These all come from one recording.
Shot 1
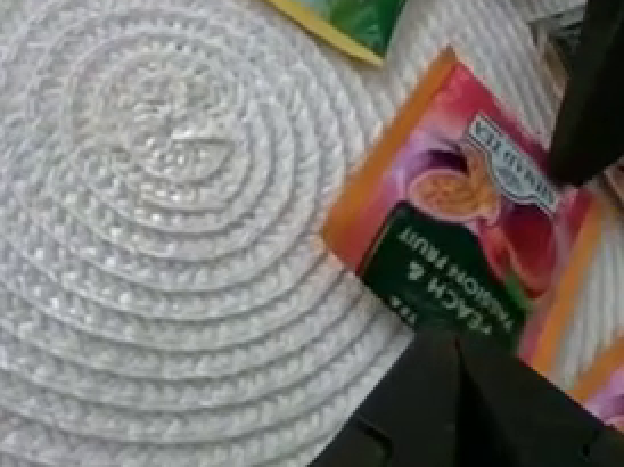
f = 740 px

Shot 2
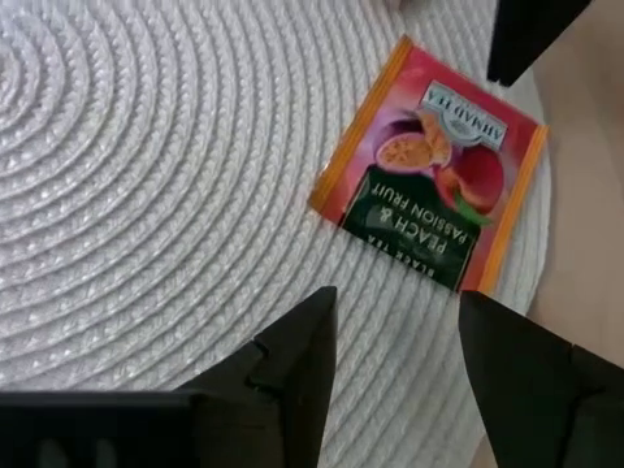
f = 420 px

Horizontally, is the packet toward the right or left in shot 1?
right
